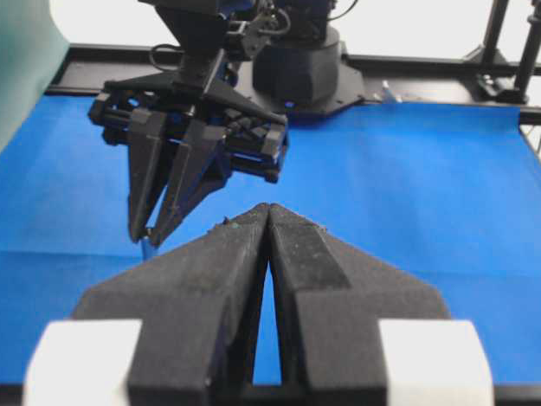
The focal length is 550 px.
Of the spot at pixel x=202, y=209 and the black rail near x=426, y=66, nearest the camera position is the spot at pixel x=202, y=209.
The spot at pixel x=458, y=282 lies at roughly 20 in from the camera.
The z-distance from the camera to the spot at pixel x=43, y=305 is 19 in.
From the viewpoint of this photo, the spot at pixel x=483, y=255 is 21 in away.
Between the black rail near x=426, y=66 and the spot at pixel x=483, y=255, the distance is 17 in.
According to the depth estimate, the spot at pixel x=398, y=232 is 22 in from the camera.
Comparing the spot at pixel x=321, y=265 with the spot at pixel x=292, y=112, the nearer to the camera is the spot at pixel x=321, y=265.
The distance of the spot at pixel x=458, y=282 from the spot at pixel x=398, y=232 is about 3 in.
